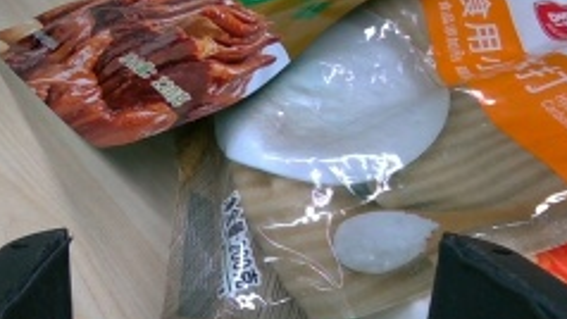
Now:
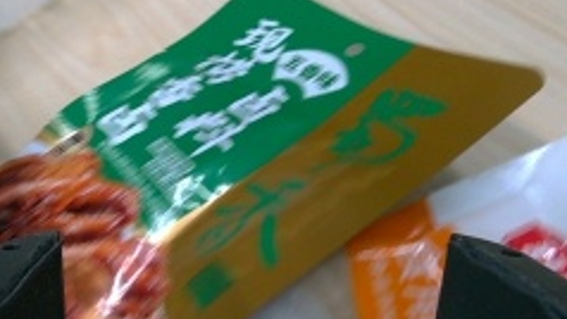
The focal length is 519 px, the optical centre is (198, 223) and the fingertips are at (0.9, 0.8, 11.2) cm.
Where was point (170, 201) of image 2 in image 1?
out of view
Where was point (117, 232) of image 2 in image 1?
[220, 1]
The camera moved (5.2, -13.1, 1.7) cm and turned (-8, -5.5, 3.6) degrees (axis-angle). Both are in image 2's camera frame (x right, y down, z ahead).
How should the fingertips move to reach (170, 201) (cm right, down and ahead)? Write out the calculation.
In image 1: out of view, so can't triangulate
Estimated depth ≈ 19.5 cm
Right of the camera = (x - centre x) × depth / focal length = (170 - 198) × 19.5 / 519 = -1.1 cm
Down from the camera = (y - centre y) × depth / focal length = (201 - 223) × 19.5 / 519 = -0.8 cm
From the fingertips = (right, down, depth) - fingertips = (-1.1, -0.8, 19.5) - (0.9, 0.8, 11.2) = (-2.0, -1.6, 8.3) cm
Between the fingers? no
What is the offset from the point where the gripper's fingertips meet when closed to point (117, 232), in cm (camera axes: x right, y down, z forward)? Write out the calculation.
In image 1: (220, 1)
Lens distortion: small
With the camera's turn undone = (220, 1) rotated by (8, 5.5, -3.6) degrees = (256, -96)
Shift in y = -96 - 232 = -328 px
Pixels from centre = -96 - 223 = -319 px
Depth = (focal length × move down - pixels from centre × move ahead) / shift = (519 × (-13.1) - (-319) × 1.7) / (-328) = (-6798.9 - (-542.3)) / (-328) = -6256.6 / (-328) = 19.1 cm
Right of the camera = (x - centre x) × depth / focal length = (117 - 198) × 19.1 / 519 = -3.0 cm
Down from the camera = (y - centre y) × depth / focal length = (232 - 223) × 19.1 / 519 = 0.3 cm
From the fingertips = (right, down, depth) - fingertips = (-3.0, 0.3, 19.1) - (0.9, 0.8, 11.2) = (-3.9, -0.5, 7.9) cm
Between the fingers? no
